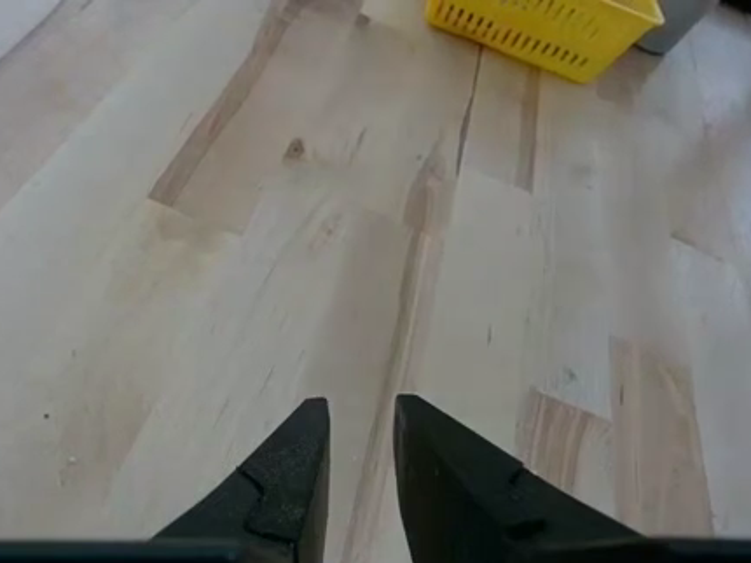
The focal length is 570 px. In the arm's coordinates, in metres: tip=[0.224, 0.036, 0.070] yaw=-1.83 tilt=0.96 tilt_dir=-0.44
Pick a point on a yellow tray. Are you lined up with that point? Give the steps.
Yellow tray: pixel (568, 35)
Spot straight below the gripper: (277, 528)
Error right in the image ≈ 0.180 m
Error up in the image ≈ 0.319 m
Image right, in the arm's axes = (cos(yaw), sin(yaw)) = (cos(-1.83), sin(-1.83)) = (-0.256, -0.967)
Image up, in the arm's axes = (-sin(yaw), cos(yaw)) = (0.967, -0.256)
Move = error right · image right + error up · image up = 0.180 · (-0.256, -0.967) + 0.319 · (0.967, -0.256) = (0.262, -0.256) m
New position = tip + move = (0.224, 0.036) + (0.262, -0.256) = (0.486, -0.220) m
Length of the move = √(0.262² + (-0.256)²) = 0.366 m
Lined up (within 0.02 m)? 0.366 ≥ 0.02, so no
